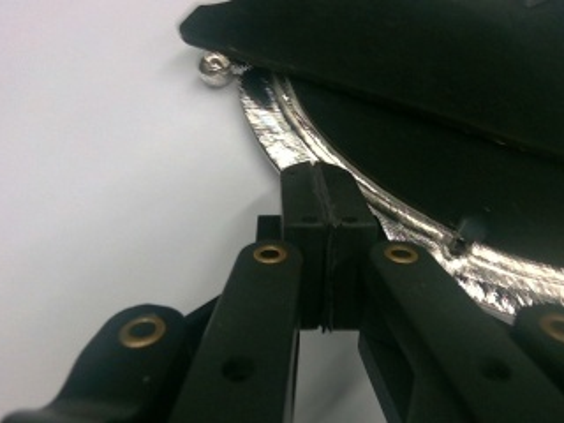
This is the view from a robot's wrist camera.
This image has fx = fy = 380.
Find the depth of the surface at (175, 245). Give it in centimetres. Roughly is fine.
It's 13 cm away.
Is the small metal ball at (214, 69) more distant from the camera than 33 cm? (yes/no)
No
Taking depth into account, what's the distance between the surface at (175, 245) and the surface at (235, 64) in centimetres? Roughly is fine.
I'd say 7 cm.
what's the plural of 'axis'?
The plural of 'axis' is 'axes'.
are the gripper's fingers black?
Yes, they're black.
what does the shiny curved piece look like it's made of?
It looks like silver-coloured metal.
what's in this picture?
A black gripper with closed jaws is next to a shiny silver piece with a curved edge and some flat black material, all on a pale surface.
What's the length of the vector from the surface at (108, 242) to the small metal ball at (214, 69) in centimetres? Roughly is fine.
Best guess: 8 cm.
